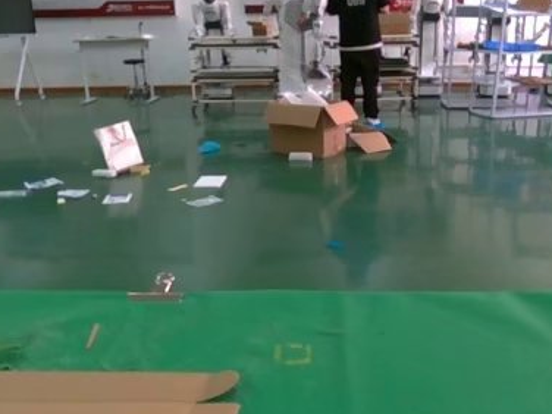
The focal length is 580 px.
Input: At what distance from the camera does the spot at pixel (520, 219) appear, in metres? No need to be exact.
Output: 3.52 m
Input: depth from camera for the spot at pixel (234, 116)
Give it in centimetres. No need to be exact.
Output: 645 cm
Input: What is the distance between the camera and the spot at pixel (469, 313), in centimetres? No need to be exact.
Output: 70 cm
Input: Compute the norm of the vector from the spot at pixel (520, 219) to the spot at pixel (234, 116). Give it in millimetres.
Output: 3712 mm
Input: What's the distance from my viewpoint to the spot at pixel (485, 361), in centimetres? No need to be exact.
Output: 60 cm
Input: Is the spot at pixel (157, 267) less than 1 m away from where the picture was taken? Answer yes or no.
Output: no
